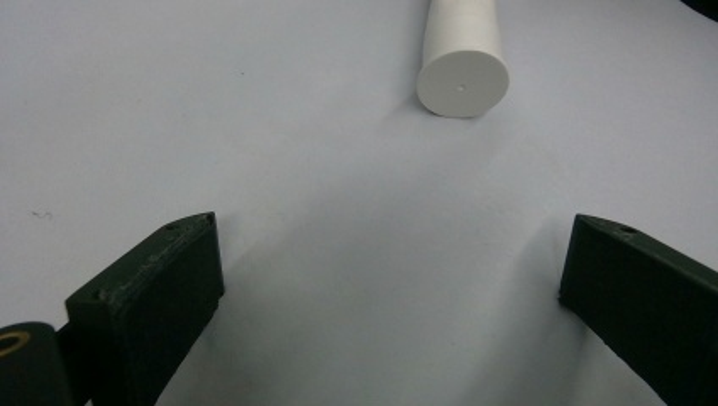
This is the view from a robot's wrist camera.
What's the distance from my viewpoint to the spot at pixel (620, 285)?
70 millimeters
Pick the nearer of the spot at pixel (678, 185) and the spot at pixel (668, 349).
the spot at pixel (668, 349)
how far apart the spot at pixel (598, 256) and the spot at pixel (695, 148)
81 millimeters
Which of the spot at pixel (598, 256) and the spot at pixel (695, 148) is at the front, depth-wise?
the spot at pixel (598, 256)
Distance from the spot at pixel (595, 325) to the spot at pixel (668, 349)?
16 millimeters
